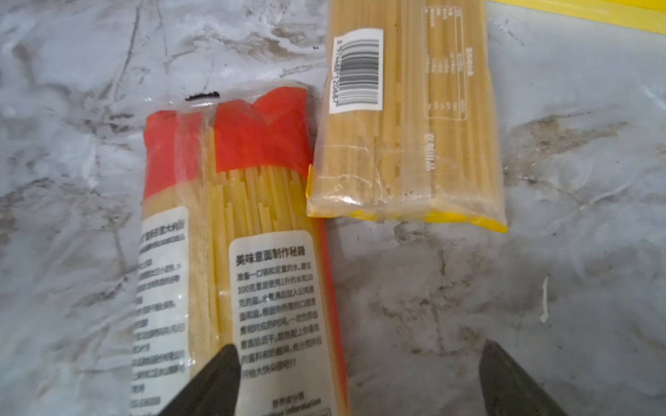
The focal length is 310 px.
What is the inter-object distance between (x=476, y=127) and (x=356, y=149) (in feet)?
0.174

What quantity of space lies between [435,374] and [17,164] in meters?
0.259

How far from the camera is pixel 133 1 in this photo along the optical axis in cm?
22.0

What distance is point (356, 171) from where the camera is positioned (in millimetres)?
129

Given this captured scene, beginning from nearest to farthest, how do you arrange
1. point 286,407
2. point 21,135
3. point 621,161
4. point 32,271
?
point 286,407
point 621,161
point 32,271
point 21,135

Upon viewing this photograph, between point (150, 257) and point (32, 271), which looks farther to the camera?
point (32, 271)

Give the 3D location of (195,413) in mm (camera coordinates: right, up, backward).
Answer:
(-31, -43, -77)

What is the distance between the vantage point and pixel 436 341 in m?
0.133

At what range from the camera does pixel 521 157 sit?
0.474 feet

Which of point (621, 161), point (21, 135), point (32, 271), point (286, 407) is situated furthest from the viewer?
point (21, 135)

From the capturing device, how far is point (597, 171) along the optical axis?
136 mm

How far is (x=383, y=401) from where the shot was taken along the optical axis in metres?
0.132

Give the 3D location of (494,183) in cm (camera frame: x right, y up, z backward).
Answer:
(6.8, 1.0, -12.3)

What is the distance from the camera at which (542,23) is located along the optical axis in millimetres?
158

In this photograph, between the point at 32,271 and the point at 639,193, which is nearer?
the point at 639,193

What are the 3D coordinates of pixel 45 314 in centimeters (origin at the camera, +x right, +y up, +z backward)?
(-14.3, -4.9, -17.2)

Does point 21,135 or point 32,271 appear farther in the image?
point 21,135

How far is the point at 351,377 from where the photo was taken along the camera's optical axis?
136 millimetres

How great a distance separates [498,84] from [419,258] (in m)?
0.099

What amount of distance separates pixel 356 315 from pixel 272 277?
0.142ft

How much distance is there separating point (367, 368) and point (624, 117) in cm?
16.9

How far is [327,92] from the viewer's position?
140 mm

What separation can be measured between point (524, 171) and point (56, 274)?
24.5 centimetres
